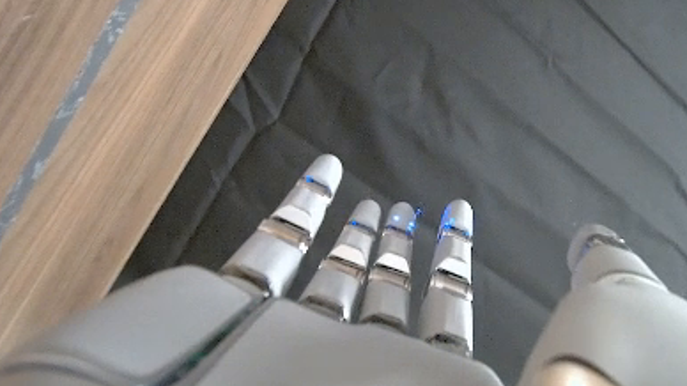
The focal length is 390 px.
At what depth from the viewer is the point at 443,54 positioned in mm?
537

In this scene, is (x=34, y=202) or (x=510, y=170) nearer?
(x=34, y=202)

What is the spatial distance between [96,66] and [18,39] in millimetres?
64

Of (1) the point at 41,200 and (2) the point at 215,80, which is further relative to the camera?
(2) the point at 215,80

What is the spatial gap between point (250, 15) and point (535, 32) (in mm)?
371

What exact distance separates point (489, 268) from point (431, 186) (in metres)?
0.148

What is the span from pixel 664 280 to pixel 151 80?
29.05 inches

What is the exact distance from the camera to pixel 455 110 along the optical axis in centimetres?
54.2

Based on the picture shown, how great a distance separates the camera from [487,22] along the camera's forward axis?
1.737ft

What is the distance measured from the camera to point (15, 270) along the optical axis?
1.200 feet

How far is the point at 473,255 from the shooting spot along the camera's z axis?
0.560 meters

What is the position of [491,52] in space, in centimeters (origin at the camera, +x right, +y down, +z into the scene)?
(20.8, -18.1, 53.2)

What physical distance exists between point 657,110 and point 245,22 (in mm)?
580

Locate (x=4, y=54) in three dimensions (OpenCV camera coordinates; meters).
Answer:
(-0.167, -0.063, 0.244)

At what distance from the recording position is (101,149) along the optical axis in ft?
1.228

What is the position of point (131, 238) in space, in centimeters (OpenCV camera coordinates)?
(-25.3, 5.5, 54.4)

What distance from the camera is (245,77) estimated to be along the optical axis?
55.7 cm

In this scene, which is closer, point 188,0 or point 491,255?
point 188,0

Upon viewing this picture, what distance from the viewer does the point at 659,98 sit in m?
0.523

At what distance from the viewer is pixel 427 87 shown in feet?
1.777

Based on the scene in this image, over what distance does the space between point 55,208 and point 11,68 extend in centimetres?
14.3
